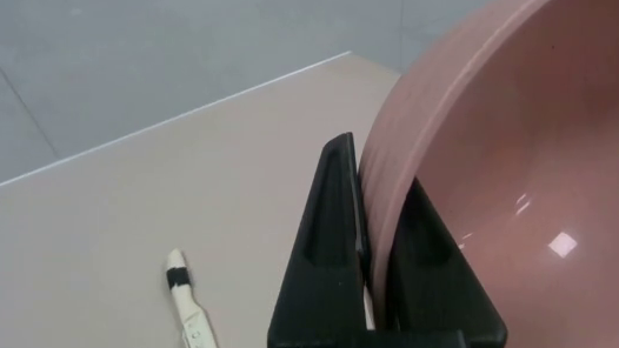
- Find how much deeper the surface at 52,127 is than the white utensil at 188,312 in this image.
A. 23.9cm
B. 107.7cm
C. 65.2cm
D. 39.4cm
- A.
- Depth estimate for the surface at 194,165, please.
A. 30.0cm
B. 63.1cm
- B.
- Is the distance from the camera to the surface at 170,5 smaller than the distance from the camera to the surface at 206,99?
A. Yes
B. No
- A.
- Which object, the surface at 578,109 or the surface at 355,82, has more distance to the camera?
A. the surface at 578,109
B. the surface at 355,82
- B.
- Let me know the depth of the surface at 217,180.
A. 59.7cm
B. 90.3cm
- A.
